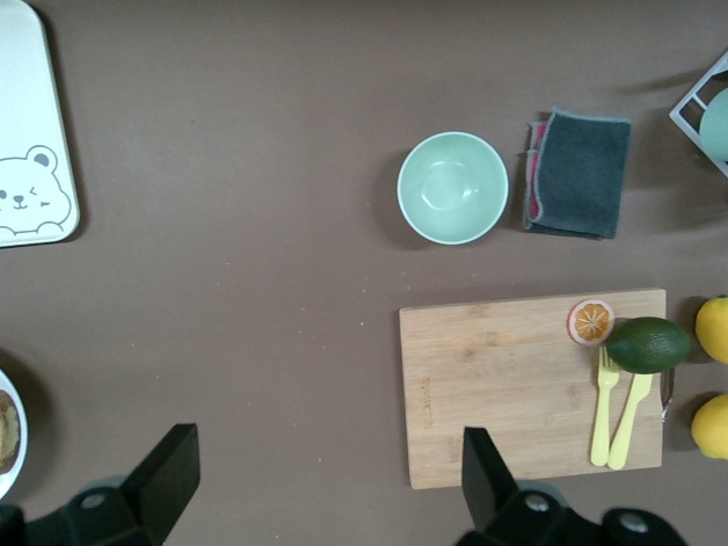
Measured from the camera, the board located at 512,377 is 0.55 m away.
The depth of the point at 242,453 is 0.58 m.
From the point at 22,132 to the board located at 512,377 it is 0.65 m.
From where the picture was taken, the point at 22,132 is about 0.51 m away.
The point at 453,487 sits 0.59 m from the camera.
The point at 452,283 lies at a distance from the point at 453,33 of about 0.29 m.
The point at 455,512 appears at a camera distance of 0.59 m.
